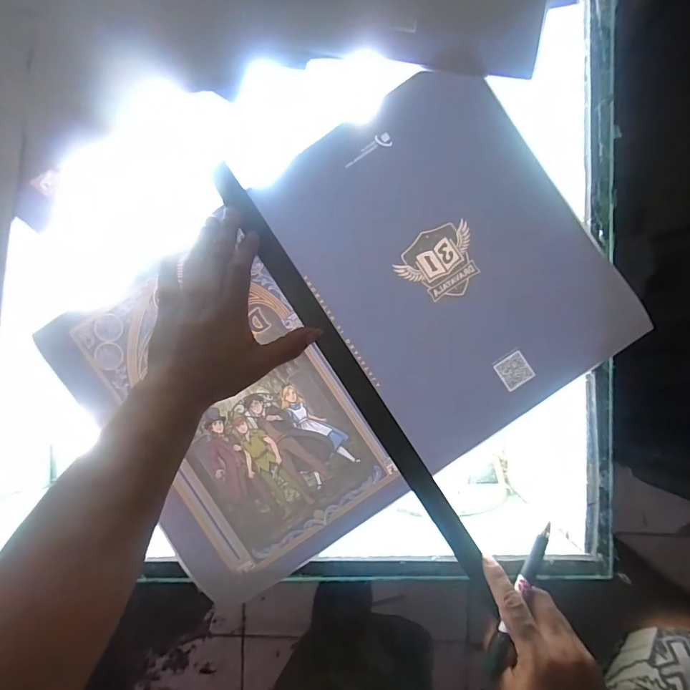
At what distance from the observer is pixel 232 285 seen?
35.2cm

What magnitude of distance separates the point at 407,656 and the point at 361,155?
59.7 cm

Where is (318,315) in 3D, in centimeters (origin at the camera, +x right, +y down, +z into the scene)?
(-2.5, -2.8, 38.1)

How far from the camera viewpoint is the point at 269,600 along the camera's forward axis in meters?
1.079

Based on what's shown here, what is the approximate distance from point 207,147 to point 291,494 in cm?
41.1

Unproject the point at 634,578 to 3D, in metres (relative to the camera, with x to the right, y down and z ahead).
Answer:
(0.317, 0.256, 0.449)

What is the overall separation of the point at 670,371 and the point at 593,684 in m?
1.005

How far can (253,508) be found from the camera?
0.380m

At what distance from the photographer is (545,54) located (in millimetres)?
599

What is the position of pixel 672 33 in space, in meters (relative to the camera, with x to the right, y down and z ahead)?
(0.809, -0.770, 1.013)

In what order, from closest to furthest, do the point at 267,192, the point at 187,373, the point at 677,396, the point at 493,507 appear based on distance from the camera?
1. the point at 187,373
2. the point at 267,192
3. the point at 493,507
4. the point at 677,396

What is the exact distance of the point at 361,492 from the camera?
38.1 centimetres

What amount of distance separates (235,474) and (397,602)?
947 millimetres

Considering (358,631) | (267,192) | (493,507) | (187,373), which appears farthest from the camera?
(358,631)

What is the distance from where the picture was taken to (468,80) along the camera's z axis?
0.375 metres

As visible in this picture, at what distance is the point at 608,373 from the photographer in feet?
1.262

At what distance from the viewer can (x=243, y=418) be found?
1.253 ft

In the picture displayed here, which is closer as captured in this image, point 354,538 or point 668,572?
point 354,538

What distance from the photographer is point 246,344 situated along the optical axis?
35.6cm

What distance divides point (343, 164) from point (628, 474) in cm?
112.5

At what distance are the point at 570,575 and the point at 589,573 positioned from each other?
0.018 m

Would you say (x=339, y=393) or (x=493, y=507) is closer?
(x=339, y=393)

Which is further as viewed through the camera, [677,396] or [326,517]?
[677,396]
